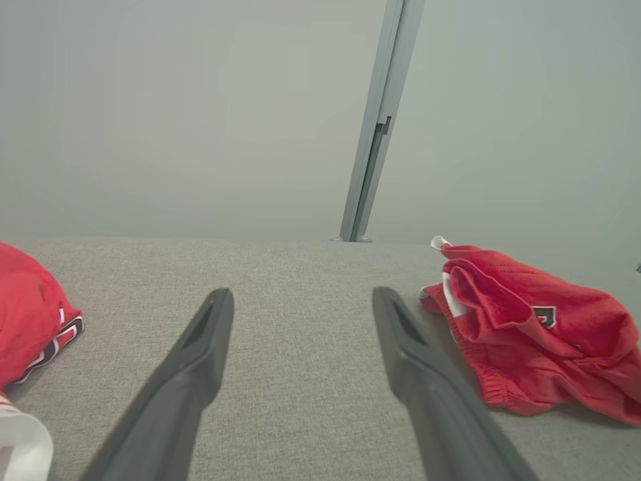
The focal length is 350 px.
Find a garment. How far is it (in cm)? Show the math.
Pixel: (544, 331)
Opposite edges: (522, 413), (562, 280)
Apparent span = √((562 − 522)² + (413 − 280)²) = 139 px
Real span ≈ 9.7 cm
Distance = focal length × real span ÷ apparent span = 350 × 9.7 ÷ 139 = 24.4 cm
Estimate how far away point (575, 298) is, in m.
0.243
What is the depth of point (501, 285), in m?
0.260
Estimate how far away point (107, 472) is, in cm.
5.5
